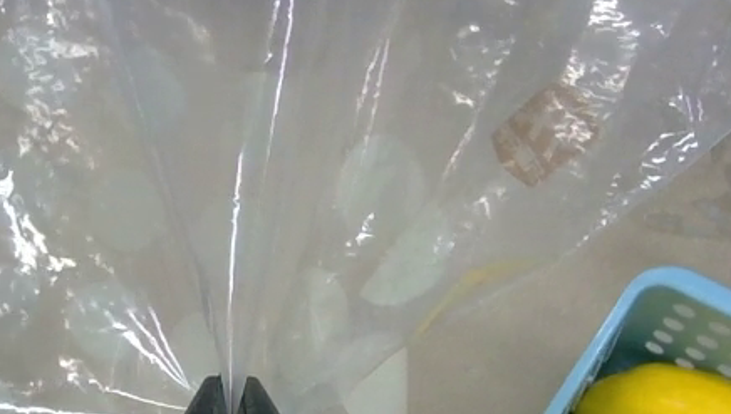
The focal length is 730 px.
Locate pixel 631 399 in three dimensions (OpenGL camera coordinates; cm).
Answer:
(11.7, -8.7, -34.3)

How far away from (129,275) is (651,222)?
34.0 centimetres

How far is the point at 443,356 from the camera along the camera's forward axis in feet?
1.340

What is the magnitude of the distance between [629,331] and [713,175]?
12.7 cm

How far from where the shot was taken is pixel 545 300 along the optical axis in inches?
16.44

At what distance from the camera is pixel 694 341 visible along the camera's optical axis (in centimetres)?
35.0

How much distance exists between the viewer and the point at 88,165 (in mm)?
168

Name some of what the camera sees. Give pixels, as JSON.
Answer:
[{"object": "zip-top bag", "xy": [188, 153]}]

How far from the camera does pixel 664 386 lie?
0.342 meters

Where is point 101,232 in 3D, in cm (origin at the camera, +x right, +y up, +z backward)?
(-6.3, -0.6, -16.6)

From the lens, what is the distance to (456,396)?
0.398 metres

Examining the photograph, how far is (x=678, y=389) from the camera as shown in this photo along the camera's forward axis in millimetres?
341

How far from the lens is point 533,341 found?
16.06 inches

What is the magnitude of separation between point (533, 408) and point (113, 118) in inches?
11.64
